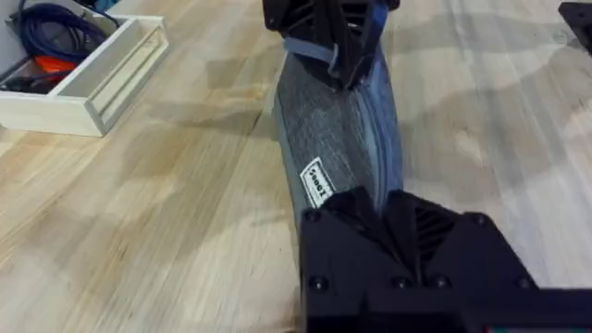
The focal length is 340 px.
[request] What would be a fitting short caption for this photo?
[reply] Robot grippers handling a grey pouch
[request] What depth does the camera see the point at [253, 194] at? (in millimeters) No need to be exact.
[reply] ~284 millimetres
[request] camera to the bag located at [333, 129] longer than camera to the wooden tray located at [92, 79]? Return a boolean.
[reply] False
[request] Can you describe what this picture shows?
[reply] Black robot grippers are at a grey fabric pouch with a white label on a light wooden table, with a pale wooden box of cables at the upper left.
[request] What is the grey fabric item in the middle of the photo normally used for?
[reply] It looks like a pouch or case, which is used for holding and carrying small items.
